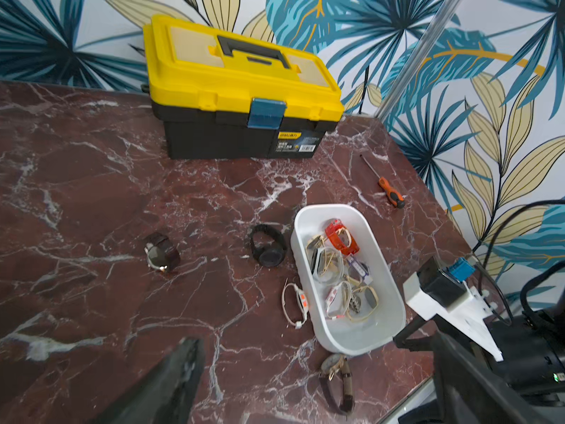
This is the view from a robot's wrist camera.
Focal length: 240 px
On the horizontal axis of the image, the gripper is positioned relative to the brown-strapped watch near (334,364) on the left.
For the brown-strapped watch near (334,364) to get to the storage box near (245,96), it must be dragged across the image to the left.
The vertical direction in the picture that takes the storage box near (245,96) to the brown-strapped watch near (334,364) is down.
